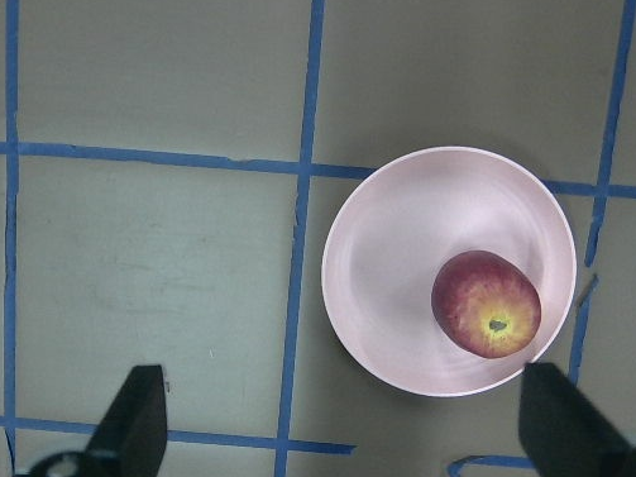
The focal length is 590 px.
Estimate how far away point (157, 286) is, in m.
0.454
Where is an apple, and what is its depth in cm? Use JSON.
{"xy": [486, 304], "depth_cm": 37.8}
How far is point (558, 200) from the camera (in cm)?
43.3
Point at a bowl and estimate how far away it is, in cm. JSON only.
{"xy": [441, 203], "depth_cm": 43.1}
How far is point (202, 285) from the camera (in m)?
0.453
